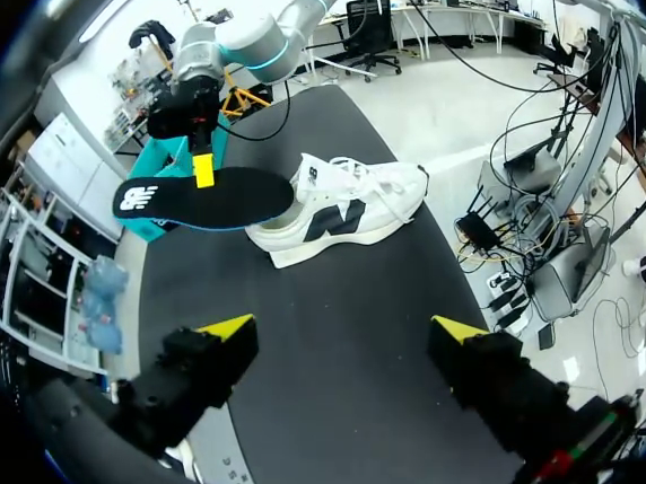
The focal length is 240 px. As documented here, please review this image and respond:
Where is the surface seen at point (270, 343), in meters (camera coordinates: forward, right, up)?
(0.335, -0.082, -0.155)

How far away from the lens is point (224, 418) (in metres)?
0.276

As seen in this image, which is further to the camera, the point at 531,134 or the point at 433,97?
the point at 433,97

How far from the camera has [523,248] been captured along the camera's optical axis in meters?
0.759

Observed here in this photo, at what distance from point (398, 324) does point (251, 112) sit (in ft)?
8.967

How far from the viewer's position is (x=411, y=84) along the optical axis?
1844mm

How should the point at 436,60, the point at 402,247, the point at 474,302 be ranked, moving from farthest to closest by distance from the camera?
the point at 436,60
the point at 402,247
the point at 474,302

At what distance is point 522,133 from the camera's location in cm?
120.1

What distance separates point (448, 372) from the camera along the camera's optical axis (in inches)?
2.98

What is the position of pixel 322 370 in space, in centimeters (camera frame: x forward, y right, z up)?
(29.4, -0.3, -17.7)

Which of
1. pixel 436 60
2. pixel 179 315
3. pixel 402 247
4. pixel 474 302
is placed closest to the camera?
pixel 474 302

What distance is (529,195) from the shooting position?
27.37 inches

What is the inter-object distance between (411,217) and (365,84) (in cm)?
234.9

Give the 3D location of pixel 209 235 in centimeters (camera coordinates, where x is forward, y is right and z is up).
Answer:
(49.2, -25.5, 1.4)

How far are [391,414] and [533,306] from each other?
34.09 inches

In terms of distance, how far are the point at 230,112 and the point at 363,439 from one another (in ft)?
9.390

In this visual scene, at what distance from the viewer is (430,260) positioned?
0.319m

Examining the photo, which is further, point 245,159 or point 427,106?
point 427,106

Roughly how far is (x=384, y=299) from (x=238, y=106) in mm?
2860

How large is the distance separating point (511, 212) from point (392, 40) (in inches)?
87.66

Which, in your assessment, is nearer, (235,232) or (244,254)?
(244,254)

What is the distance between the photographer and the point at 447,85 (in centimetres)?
170.5

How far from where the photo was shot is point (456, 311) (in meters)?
0.273
